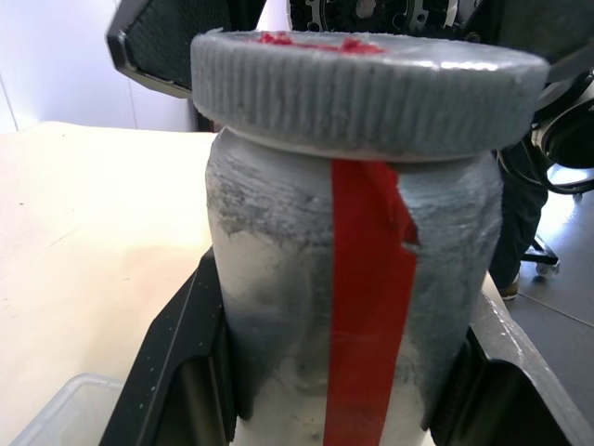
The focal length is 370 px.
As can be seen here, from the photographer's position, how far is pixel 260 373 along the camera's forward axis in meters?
0.061

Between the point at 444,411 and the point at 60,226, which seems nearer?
the point at 444,411

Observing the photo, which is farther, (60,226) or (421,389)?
(60,226)

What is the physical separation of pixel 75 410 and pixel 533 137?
0.348 m

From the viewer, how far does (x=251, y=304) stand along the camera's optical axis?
57 mm

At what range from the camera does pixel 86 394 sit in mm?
186

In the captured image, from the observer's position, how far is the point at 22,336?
224 millimetres

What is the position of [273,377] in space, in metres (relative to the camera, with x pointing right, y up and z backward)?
(-0.004, -0.025, -0.060)

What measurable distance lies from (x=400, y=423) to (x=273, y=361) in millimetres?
25

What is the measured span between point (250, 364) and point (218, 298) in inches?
0.50

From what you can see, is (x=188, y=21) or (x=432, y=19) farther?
(x=432, y=19)

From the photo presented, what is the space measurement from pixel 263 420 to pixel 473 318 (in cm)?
4.2

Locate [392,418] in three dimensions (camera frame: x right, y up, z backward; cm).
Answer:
(1.6, -3.3, -6.2)

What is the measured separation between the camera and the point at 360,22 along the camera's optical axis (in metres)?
0.119

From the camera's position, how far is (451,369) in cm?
6.2

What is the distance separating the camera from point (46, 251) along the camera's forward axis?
0.313 metres

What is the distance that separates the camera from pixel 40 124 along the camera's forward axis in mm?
743
